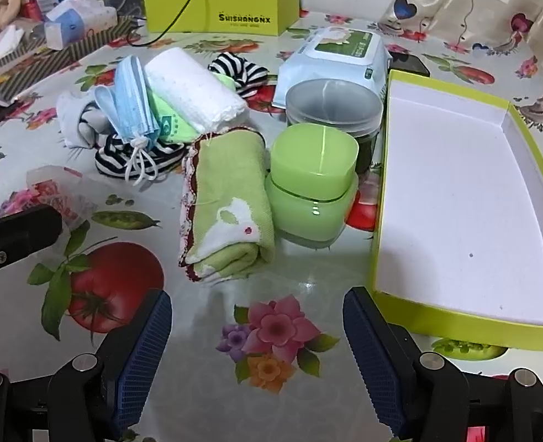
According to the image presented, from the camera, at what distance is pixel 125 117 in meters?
0.234

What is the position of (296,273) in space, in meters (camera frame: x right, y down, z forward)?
(0.015, 0.031, 0.202)

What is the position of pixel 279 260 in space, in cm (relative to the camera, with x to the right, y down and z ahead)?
(0.5, 2.4, 20.9)

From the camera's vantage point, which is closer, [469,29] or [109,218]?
[109,218]

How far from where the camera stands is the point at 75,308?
0.592 feet

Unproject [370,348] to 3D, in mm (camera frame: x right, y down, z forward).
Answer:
(29, 36, 90)

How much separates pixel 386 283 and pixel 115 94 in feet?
0.809

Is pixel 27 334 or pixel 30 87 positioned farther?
pixel 30 87

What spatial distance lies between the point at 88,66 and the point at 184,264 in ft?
1.520

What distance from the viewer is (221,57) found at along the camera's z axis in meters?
0.334

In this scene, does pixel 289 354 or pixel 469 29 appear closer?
pixel 289 354

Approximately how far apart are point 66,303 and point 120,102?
0.157 meters

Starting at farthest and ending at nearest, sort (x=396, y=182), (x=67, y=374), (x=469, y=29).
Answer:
(x=469, y=29) > (x=396, y=182) > (x=67, y=374)

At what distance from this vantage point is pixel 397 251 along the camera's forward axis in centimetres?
20.7

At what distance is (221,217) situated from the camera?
0.179 meters

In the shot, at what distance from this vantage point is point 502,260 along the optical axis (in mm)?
199

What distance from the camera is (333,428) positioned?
0.140 m

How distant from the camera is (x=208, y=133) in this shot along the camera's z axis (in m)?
0.240

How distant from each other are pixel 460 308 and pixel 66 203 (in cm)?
27.2

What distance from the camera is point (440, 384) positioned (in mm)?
68

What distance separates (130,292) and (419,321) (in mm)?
165

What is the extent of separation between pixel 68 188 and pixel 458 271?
277 mm

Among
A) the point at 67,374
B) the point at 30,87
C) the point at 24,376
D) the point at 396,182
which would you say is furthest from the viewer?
the point at 30,87
